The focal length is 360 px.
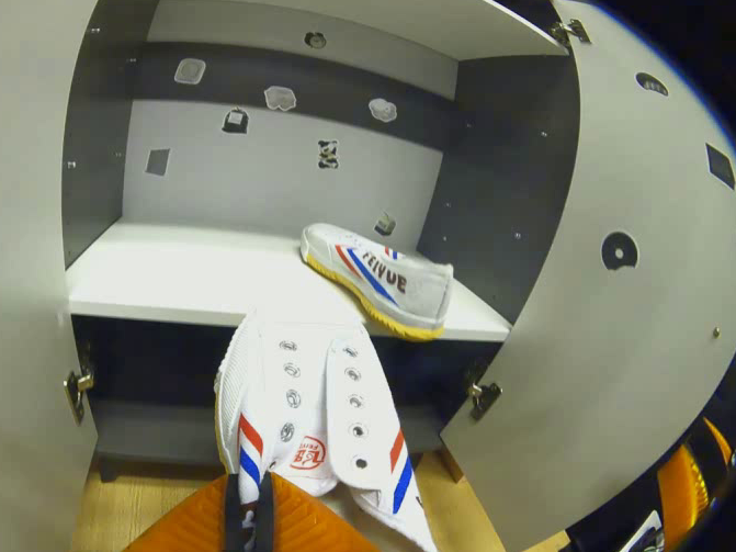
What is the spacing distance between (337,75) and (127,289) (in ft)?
1.541

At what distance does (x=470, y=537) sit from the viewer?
40.1 cm

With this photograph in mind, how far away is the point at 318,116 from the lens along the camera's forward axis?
0.491m

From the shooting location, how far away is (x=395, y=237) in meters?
0.636

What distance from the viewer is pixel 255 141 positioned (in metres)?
0.469

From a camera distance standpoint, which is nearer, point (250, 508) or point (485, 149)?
point (250, 508)

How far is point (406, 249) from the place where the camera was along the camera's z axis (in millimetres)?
656

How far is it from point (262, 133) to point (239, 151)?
0.157ft

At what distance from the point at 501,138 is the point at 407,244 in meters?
0.285

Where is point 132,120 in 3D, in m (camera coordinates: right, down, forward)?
(-0.306, -0.273, 0.376)

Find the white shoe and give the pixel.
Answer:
(314, 410)

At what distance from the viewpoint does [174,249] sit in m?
0.343

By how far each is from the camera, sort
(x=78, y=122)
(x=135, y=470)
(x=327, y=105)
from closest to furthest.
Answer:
1. (x=78, y=122)
2. (x=135, y=470)
3. (x=327, y=105)

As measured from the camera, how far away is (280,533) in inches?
2.99

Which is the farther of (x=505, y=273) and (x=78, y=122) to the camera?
(x=505, y=273)

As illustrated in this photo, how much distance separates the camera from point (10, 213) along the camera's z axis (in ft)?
0.378

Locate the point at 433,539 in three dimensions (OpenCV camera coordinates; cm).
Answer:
(14.7, 42.5, 38.6)

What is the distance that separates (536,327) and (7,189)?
482mm
